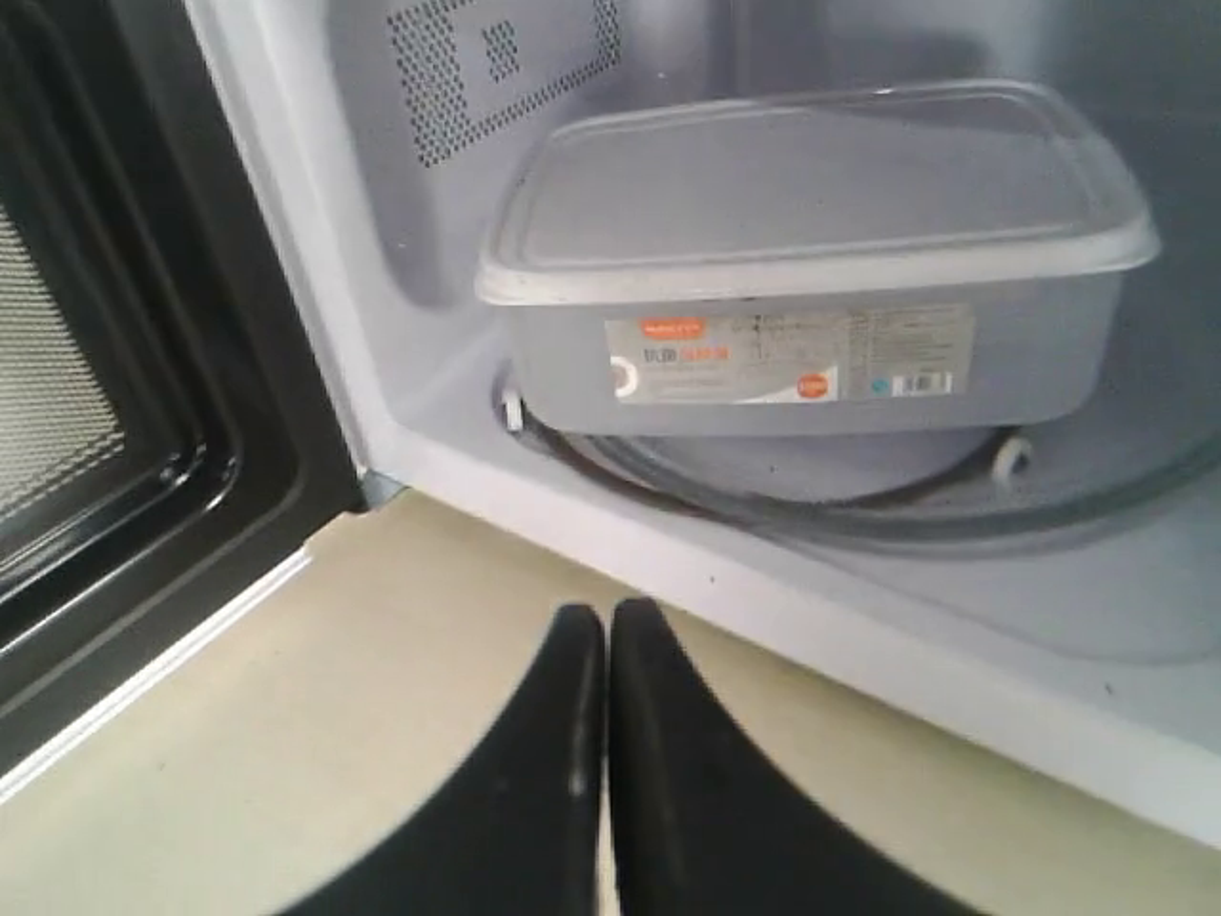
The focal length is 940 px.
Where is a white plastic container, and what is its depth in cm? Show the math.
Location: (802, 212)
Edge pixels: (475, 290), (1159, 241)
Apparent span = √((1159 − 475)² + (290 − 241)²) = 686 px
Actual span ≈ 18.2 cm
Distance from the camera = focal length × actual span / apparent span = 940 × 18.2 / 686 = 24.9 cm
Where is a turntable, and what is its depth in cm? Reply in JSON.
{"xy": [1069, 500], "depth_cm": 26.9}
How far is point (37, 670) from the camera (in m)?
0.27
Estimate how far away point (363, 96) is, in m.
0.30
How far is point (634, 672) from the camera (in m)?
0.10
